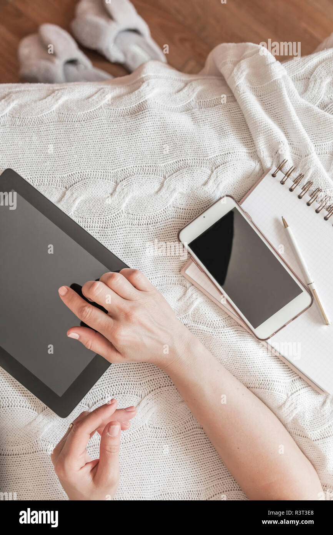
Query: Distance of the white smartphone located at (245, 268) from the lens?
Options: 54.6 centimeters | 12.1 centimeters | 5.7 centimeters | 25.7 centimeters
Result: 54.6 centimeters
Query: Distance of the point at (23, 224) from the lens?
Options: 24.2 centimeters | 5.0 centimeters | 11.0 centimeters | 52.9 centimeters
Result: 52.9 centimeters
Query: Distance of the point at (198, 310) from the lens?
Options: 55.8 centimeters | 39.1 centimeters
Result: 55.8 centimeters
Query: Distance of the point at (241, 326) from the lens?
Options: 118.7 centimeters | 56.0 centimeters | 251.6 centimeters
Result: 56.0 centimeters
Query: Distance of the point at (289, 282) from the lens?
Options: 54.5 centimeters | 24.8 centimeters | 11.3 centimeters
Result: 54.5 centimeters
